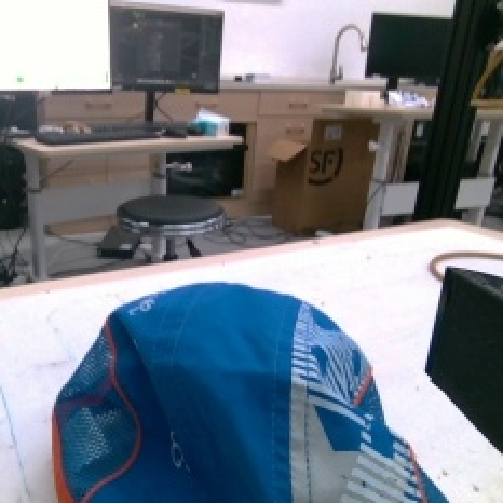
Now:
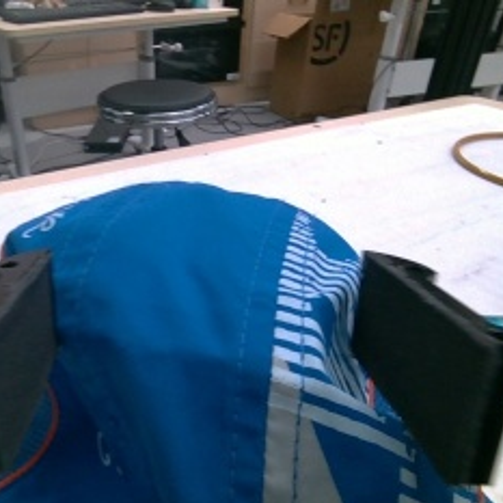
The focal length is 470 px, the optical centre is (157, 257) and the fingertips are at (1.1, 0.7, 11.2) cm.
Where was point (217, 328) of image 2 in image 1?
[261, 359]
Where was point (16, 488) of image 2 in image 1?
[116, 484]
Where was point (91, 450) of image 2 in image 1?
[167, 458]
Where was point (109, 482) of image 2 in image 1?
[179, 479]
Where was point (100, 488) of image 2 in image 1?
[173, 484]
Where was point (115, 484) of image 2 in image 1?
[184, 479]
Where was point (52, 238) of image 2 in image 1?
[152, 315]
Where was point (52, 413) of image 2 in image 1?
[137, 438]
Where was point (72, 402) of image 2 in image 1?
[154, 423]
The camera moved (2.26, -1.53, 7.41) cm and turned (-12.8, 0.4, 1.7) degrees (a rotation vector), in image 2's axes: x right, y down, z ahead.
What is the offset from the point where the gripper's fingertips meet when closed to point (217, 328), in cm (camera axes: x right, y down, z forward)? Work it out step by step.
Match in image 1: (261, 359)
Lens distortion: small
Corrected for the turn = (261, 359) rotated by (12.8, -0.4, -1.7) degrees = (257, 249)
Parallax in y = 249 - 328 = -79 px
Pixels from centre = 249 - 257 = -8 px
Depth = (focal length * move down - pixels from centre * move ahead) / parallax = (470 * (-1.53) - (-8) * 7.41) / (-79) = (-719.1 - (-59.28)) / (-79) = -659.82 / (-79) = 8.4 cm
Right of the camera = (x - centre x) * depth / focal length = (217 - 157) * 8.4 / 470 = 1.1 cm
Down from the camera = (y - centre y) * depth / focal length = (328 - 257) * 8.4 / 470 = 1.3 cm
From the fingertips = (right, down, depth) - fingertips = (1.1, 1.3, 8.4) - (1.1, 0.7, 11.2) = (0.0, 0.6, -2.8) cm
Is that point where the fingertips would close? maybe
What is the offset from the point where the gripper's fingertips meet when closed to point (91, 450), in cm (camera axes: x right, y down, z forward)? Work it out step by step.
Match in image 1: (167, 458)
Lens distortion: small
Corrected for the turn = (167, 458) rotated by (12.8, -0.4, -1.7) degrees = (167, 343)
Parallax in y = 343 - 450 = -107 px
Pixels from centre = 343 - 257 = 86 px
Depth = (focal length * move down - pixels from centre * move ahead) / parallax = (470 * (-1.53) - 86 * 7.41) / (-107) = (-719.1 - 637.26) / (-107) = -1356.36 / (-107) = 12.7 cm
Right of the camera = (x - centre x) * depth / focal length = (91 - 157) * 12.7 / 470 = -1.8 cm
Down from the camera = (y - centre y) * depth / focal length = (450 - 257) * 12.7 / 470 = 5.2 cm
From the fingertips = (right, down, depth) - fingertips = (-1.8, 5.2, 12.7) - (1.1, 0.7, 11.2) = (-2.9, 4.5, 1.5) cm
Is that point where the fingertips would close? no
